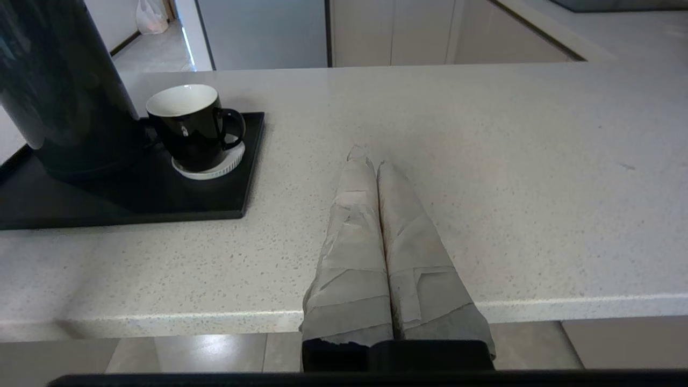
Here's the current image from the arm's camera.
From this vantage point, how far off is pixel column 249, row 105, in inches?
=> Around 24.1 in
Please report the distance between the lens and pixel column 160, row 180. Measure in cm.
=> Around 46.3 cm
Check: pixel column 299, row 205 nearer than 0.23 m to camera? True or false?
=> False
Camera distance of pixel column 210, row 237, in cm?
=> Around 39.6 cm
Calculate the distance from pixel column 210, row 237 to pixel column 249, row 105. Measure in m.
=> Around 0.300 m
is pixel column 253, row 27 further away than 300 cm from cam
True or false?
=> False
